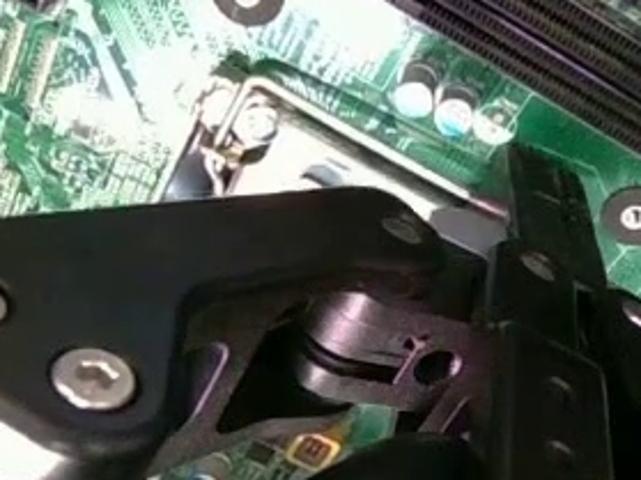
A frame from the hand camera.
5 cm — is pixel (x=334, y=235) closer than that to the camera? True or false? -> false
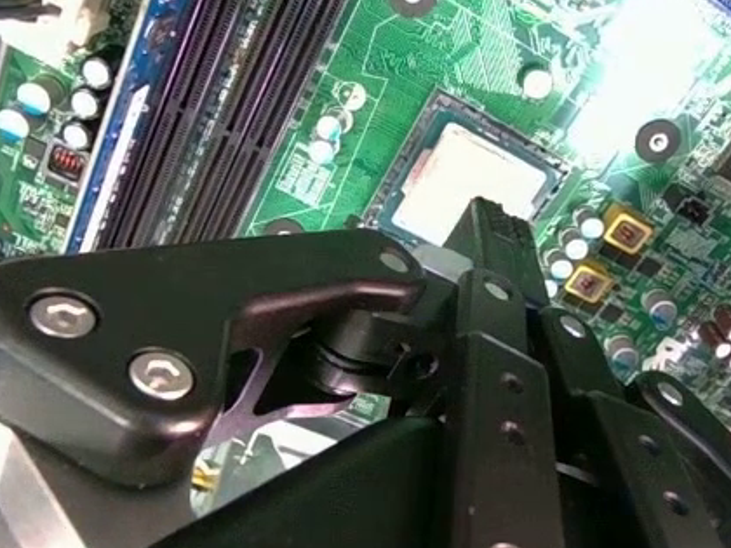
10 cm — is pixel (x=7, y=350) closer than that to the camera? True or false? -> true
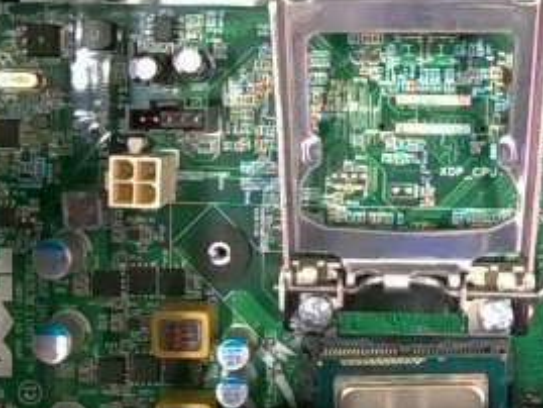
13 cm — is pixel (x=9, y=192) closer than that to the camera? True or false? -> false
